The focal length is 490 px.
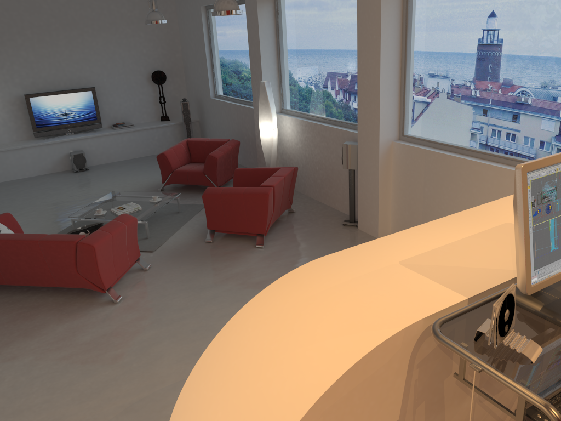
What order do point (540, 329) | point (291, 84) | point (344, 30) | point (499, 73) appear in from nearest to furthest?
point (540, 329) → point (499, 73) → point (344, 30) → point (291, 84)

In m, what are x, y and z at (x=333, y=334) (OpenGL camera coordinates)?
(0.15, -0.36, -1.42)

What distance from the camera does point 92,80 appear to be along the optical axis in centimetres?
1043

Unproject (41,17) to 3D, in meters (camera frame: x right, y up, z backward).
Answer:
(-4.74, 3.84, -9.65)

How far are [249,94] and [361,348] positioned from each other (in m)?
8.07

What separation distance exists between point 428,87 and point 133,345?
3.93 m

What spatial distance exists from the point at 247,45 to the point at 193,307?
5.41 meters

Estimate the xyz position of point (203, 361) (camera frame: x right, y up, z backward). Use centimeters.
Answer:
(-26, -51, -163)

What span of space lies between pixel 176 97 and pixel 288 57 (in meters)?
4.70

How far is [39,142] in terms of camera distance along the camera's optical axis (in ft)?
31.9

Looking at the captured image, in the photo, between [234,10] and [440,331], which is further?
[234,10]

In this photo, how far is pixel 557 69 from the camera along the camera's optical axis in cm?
399

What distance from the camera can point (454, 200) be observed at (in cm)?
510

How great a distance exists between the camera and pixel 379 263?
68.1 inches

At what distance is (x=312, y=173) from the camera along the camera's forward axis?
7.44 metres

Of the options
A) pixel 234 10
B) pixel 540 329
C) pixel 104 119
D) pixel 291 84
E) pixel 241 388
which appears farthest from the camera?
pixel 104 119

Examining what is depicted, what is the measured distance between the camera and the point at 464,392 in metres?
1.63

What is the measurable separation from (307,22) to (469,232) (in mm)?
5661

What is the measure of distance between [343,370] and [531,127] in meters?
3.82

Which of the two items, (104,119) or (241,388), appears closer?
(241,388)

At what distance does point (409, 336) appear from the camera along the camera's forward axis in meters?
1.39

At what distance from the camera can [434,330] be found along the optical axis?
1.34m

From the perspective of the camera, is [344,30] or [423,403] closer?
[423,403]
